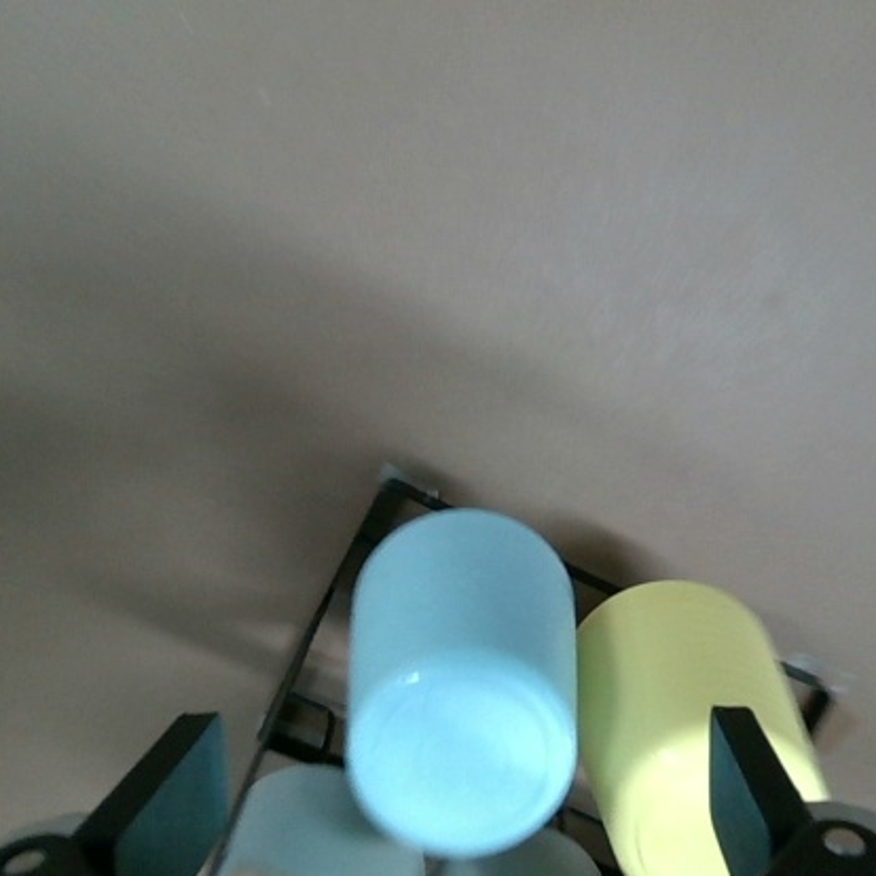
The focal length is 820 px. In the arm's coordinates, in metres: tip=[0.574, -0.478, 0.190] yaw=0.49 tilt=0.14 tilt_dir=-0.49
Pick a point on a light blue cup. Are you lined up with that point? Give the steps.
Light blue cup: at (464, 676)
Going straight down, the gripper lands at: (467, 573)
Error right in the image ≈ -0.001 m
Error up in the image ≈ -0.015 m
Image right, in the arm's axes = (cos(yaw), sin(yaw)) = (cos(0.49), sin(0.49)) = (0.882, 0.471)
Image up, in the arm's axes = (-sin(yaw), cos(yaw)) = (-0.471, 0.882)
Move = error right · image right + error up · image up = -0.001 · (0.882, 0.471) + (-0.015) · (-0.471, 0.882) = (0.006, -0.014) m
New position = tip + move = (0.574, -0.478) + (0.006, -0.014) = (0.580, -0.492) m
Distance to move = √(0.006² + (-0.014)²) = 0.015 m
Lined up (within 0.02 m)? 0.015 < 0.02, so yes
